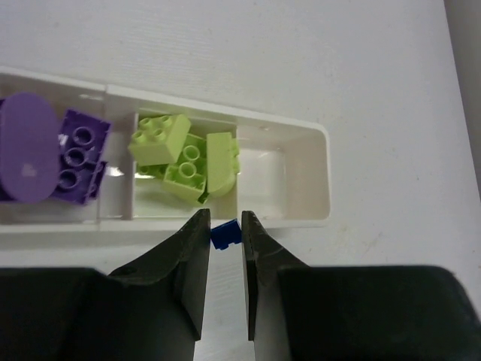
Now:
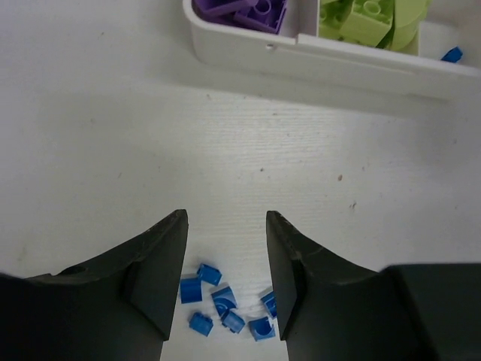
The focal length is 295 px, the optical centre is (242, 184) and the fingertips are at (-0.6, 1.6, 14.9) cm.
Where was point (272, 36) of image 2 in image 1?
[71, 224]
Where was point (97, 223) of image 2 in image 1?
out of view
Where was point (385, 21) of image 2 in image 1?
[199, 185]
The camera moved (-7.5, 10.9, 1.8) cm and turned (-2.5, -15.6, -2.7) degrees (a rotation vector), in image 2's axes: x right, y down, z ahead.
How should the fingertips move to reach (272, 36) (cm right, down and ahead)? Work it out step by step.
Match in image 1: (71, 224)
Lens distortion: small
Corrected for the turn = (71, 224) rotated by (2.5, 15.6, 2.7) degrees = (165, 202)
Disparity in y = 202 − 36 = 166 px
Pixels from centre = 202 − 184 = 18 px
Depth = (focal length × move down − pixels from centre × move ahead) ÷ disparity = (295 × 10.9 − 18 × 1.8) ÷ 166 = (3215.5 − 32.4) ÷ 166 = 3183.1 ÷ 166 = 19.2 cm
Right of the camera = (x − centre x) × depth ÷ focal length = (272 − 242) × 19.2 ÷ 295 = 2.0 cm
Down from the camera = (y − centre y) × depth ÷ focal length = (36 − 184) × 19.2 ÷ 295 = -9.6 cm
Offset = (right, down, depth) − fingertips = (2.0, -9.6, 19.2) − (-0.6, 1.6, 14.9) = (2.6, -11.2, 4.3) cm
Is that point where the fingertips would close? no
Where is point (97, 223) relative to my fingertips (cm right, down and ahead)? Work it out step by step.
Match in image 1: out of view, so can't triangulate
Depth by eye ≈ 21.3 cm
Right of the camera = (x − centre x) × depth ÷ focal length = (97 − 242) × 21.3 ÷ 295 = -10.5 cm
Down from the camera = (y − centre y) × depth ÷ focal length = (223 − 184) × 21.3 ÷ 295 = 2.8 cm
Offset = (right, down, depth) − fingertips = (-10.5, 2.8, 21.3) − (-0.6, 1.6, 14.9) = (-9.9, 1.2, 6.4) cm
Is that point where the fingertips would close? no
